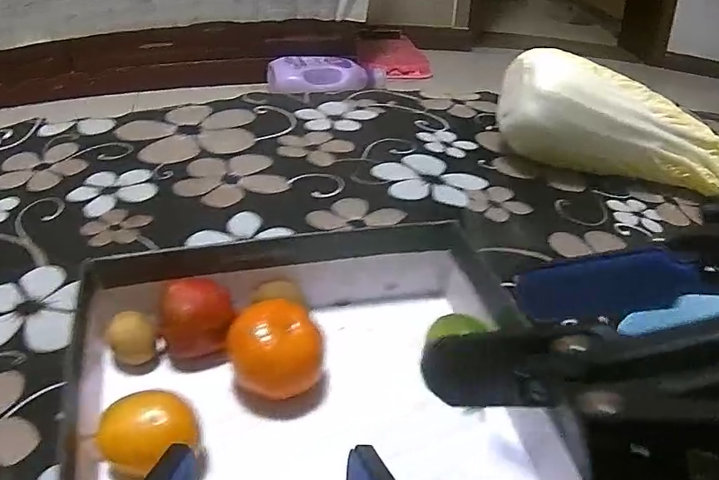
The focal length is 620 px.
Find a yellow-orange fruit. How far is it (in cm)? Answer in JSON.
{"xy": [146, 433], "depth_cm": 20.6}
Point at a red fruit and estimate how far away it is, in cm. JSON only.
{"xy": [196, 316], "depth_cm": 25.3}
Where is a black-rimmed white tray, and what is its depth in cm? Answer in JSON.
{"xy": [273, 245], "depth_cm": 27.3}
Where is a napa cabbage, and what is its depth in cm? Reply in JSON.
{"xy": [611, 126], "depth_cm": 37.0}
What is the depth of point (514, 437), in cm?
23.6
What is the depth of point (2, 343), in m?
0.28
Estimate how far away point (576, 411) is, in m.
0.10
